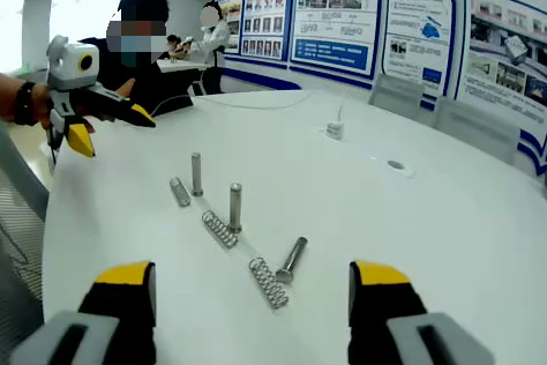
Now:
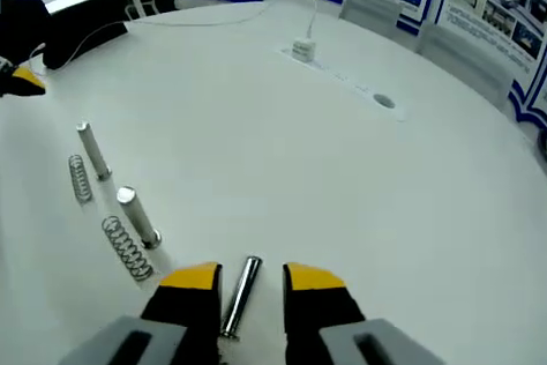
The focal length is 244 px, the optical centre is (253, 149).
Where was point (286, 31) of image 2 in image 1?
[321, 115]
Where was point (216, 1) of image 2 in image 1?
[258, 87]
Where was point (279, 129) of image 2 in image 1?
[317, 180]
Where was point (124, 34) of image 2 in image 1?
[189, 106]
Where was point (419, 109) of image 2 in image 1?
[425, 169]
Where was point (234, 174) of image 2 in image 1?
[289, 201]
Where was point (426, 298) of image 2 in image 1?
[423, 277]
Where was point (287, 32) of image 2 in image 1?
[322, 116]
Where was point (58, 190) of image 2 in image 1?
[159, 198]
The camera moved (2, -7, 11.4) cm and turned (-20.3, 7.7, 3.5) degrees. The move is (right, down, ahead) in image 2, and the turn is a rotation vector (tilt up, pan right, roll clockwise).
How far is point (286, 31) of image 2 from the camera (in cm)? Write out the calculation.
Match in image 1: (321, 115)
Lens distortion: too large to triangulate
Depth by eye ≈ 56.5 cm
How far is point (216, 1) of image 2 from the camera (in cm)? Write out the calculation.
Match in image 1: (258, 87)
Lens distortion: too large to triangulate
Depth by eye ≈ 287.0 cm
